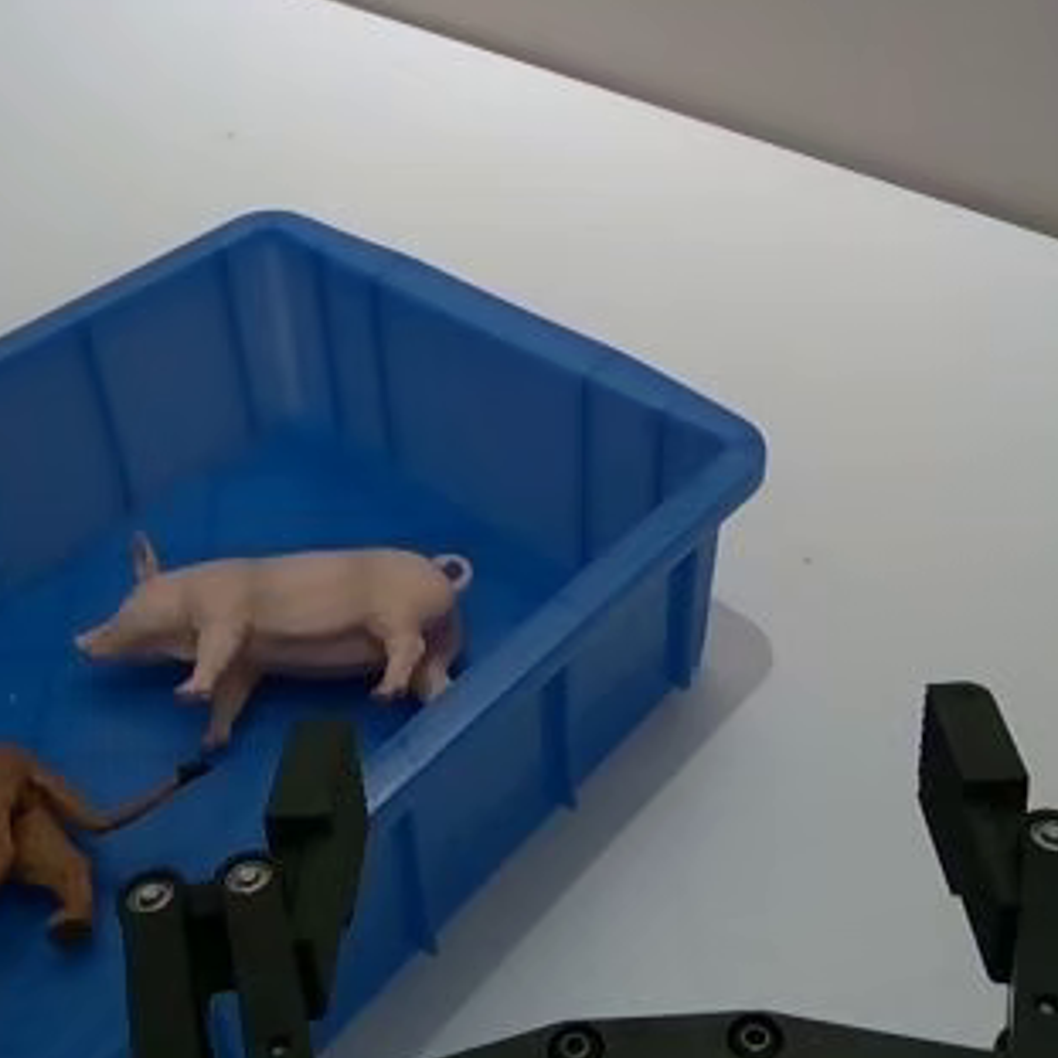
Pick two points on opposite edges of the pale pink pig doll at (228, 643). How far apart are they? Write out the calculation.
Actual size ≈ 9.3 cm
Endpoints: (80, 636), (453, 656)
Apparent size = √((453 − 80)² + (656 − 636)²) = 374 px
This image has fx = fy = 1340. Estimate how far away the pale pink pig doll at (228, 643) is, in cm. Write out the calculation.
Depth = focal length × actual size / apparent size = 1340 × 9.3 / 374 = 33.3 cm
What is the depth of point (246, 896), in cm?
14.4
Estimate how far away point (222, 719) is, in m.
0.32
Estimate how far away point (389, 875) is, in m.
0.26
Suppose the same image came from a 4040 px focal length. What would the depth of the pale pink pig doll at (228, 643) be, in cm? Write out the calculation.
Depth = focal length × actual size / apparent size = 4040 × 9.3 / 374 = 100.5 cm
